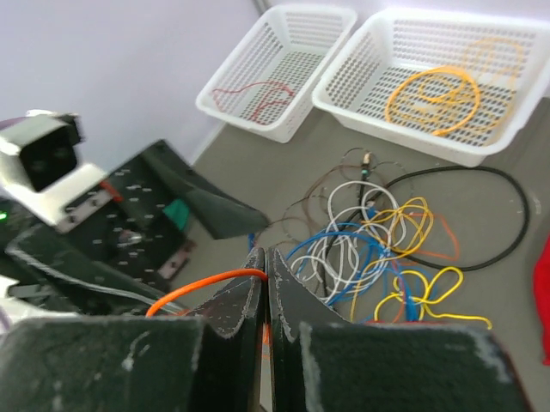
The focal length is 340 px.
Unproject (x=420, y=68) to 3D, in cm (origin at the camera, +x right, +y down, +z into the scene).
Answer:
(30.7, -29.6, 70.2)

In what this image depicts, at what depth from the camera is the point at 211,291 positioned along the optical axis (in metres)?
0.662

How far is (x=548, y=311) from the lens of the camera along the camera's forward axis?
0.420 metres

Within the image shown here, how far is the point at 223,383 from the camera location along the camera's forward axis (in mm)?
45

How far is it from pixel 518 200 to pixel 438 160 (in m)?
0.139

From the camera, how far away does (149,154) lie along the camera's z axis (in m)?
0.277

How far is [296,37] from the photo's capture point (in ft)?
2.849

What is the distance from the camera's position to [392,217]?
58.3 centimetres

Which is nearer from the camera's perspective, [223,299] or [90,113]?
[223,299]

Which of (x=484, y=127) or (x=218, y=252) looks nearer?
(x=484, y=127)

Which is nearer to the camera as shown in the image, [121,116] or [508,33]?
[508,33]

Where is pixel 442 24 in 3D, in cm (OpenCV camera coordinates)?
(31.3, -34.5, 62.2)

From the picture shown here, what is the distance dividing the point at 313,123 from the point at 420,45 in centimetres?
26.4

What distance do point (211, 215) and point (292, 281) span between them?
192mm

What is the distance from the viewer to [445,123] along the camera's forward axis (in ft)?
2.044

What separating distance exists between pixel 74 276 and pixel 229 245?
1.622 ft

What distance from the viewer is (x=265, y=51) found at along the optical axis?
2.859 feet
